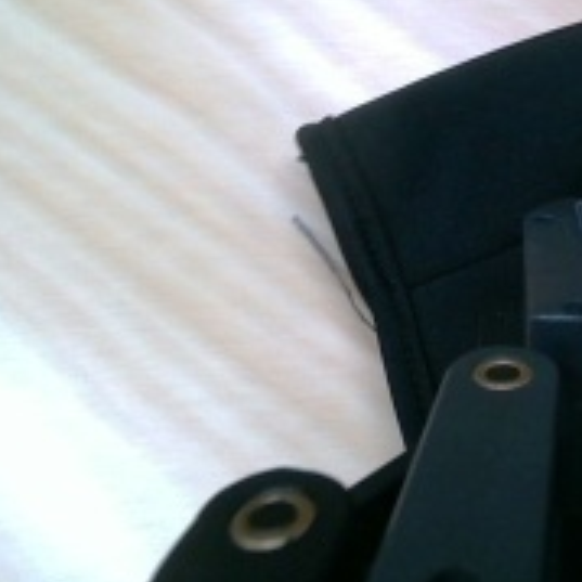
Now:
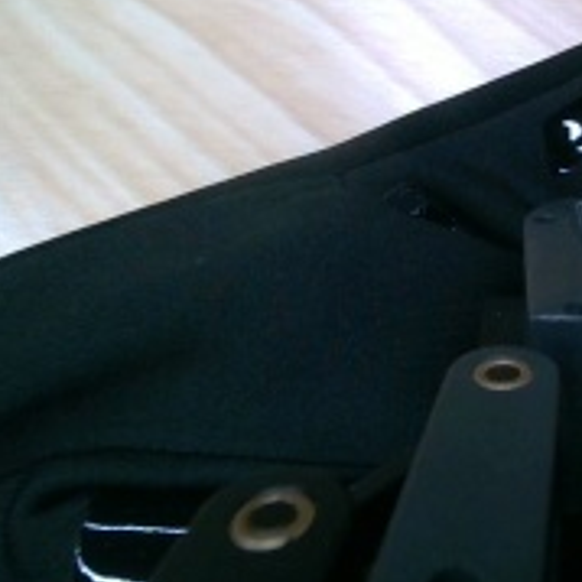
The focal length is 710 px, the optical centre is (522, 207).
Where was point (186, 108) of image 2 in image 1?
out of view
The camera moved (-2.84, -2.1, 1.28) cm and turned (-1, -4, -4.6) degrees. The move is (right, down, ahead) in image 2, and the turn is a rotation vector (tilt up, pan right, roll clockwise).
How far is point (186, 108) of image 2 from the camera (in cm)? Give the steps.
Same point in image 1: out of view, so can't triangulate
Depth by eye ≈ 13.3 cm
